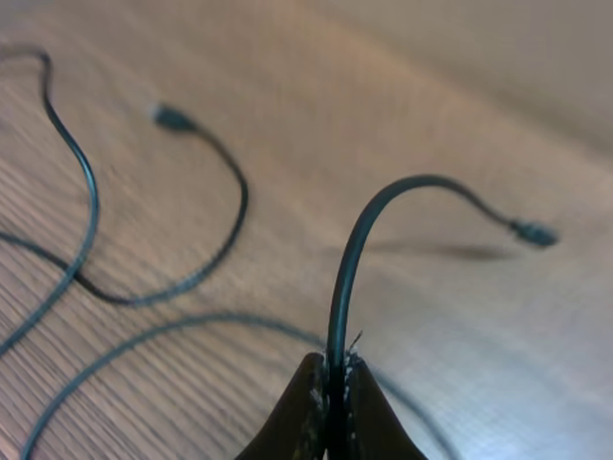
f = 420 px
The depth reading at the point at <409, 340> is 24.3 centimetres.
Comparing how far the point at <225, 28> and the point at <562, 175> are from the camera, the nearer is the point at <562, 175>.
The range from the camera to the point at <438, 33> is 31.4 centimetres.
